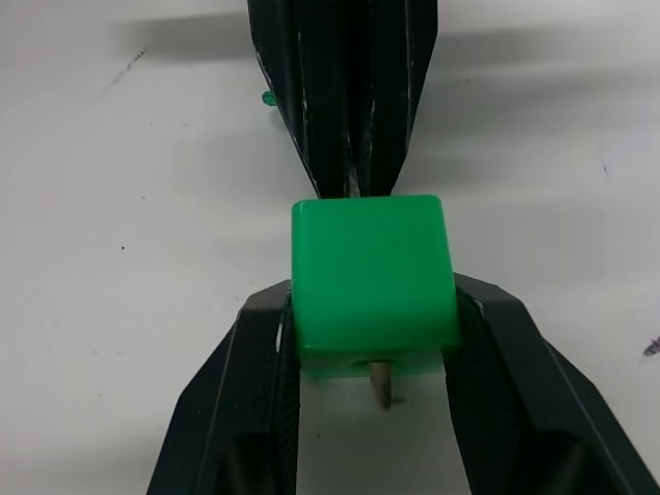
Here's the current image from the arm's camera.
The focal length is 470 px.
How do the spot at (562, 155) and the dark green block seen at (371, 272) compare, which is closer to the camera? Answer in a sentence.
The dark green block seen at (371, 272) is nearer the lens.

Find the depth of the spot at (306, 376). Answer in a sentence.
I'd say 97 millimetres.

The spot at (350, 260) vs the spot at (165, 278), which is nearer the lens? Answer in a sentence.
That would be the spot at (350, 260).

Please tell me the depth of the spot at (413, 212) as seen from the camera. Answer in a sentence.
It's 84 millimetres away.

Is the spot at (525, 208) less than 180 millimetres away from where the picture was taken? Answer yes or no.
Yes.

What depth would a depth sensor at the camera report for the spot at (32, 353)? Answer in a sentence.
The depth is 103 millimetres.

